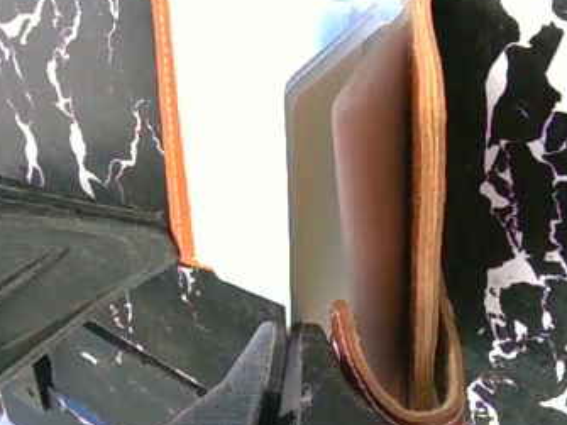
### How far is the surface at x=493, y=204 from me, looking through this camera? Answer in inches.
6.9 inches

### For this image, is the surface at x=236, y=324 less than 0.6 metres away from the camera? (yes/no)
Yes

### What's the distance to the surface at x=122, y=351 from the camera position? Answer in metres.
0.332 metres

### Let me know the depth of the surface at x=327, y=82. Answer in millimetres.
135 millimetres

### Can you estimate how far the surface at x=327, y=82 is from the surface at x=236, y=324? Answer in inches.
5.7 inches

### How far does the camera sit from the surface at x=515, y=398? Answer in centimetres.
19.4 centimetres

